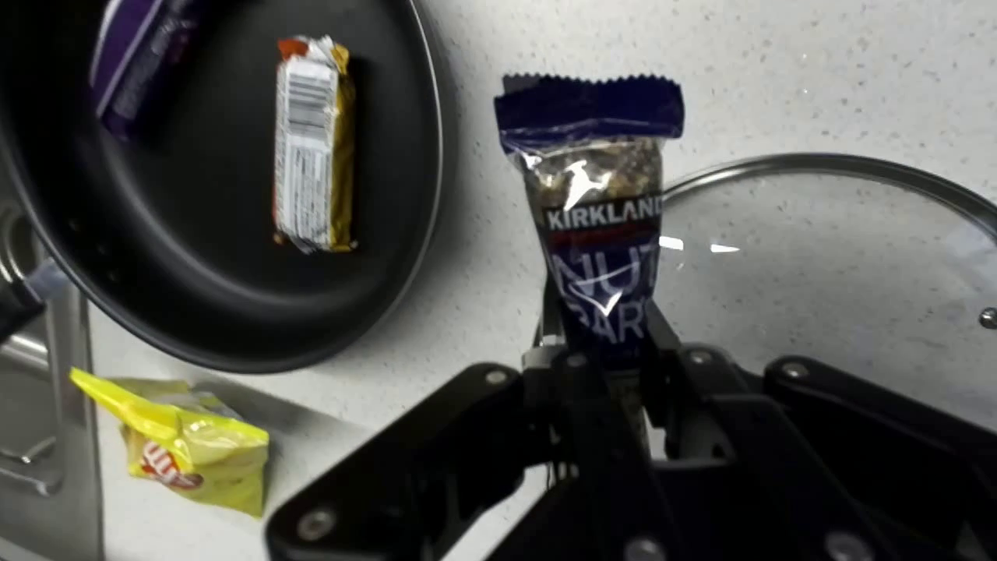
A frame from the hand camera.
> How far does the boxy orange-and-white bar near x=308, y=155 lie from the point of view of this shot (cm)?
Approx. 31.2 cm.
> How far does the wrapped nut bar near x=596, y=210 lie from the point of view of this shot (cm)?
Approx. 13.3 cm.
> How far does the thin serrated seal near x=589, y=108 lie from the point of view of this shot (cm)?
Approx. 12.9 cm.
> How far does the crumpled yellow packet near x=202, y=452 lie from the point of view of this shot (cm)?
Approx. 35.6 cm.
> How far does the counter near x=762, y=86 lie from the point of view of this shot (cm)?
Approx. 28.2 cm.
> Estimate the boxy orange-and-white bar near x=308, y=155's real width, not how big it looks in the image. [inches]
Approx. 1.6 in.
